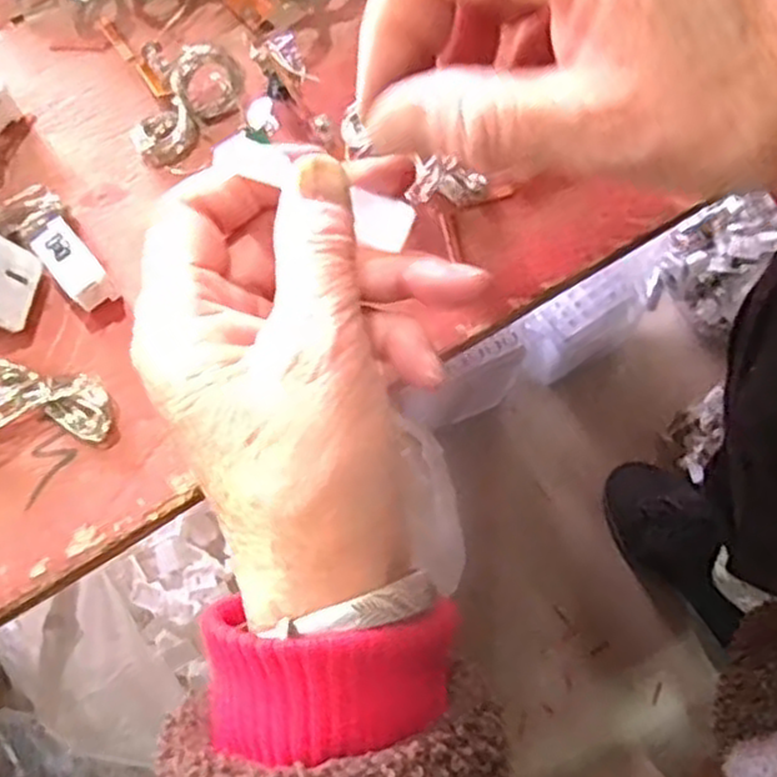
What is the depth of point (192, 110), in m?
0.288
